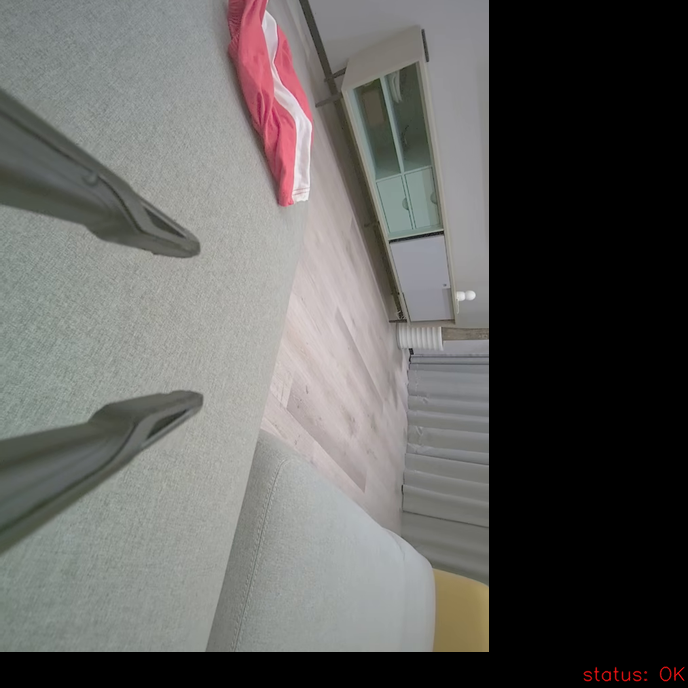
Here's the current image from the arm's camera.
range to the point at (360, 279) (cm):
227
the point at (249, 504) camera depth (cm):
47
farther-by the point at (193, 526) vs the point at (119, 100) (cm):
4
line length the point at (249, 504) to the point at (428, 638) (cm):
194
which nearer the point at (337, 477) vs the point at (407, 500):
point at (337, 477)
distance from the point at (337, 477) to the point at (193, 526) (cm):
160
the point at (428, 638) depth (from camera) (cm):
164
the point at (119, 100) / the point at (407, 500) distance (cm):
371
